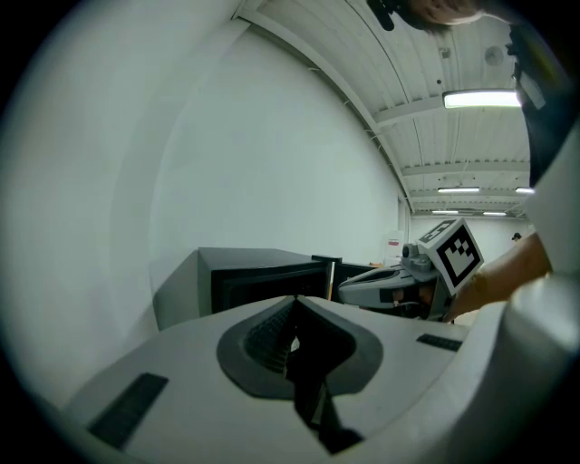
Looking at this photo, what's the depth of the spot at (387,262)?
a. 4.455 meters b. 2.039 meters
b
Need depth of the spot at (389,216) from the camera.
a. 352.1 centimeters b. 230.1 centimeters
b
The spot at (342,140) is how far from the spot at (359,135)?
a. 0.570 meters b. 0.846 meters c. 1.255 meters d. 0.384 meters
a
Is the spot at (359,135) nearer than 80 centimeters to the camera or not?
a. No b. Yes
a
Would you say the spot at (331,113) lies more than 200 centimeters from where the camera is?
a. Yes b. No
b
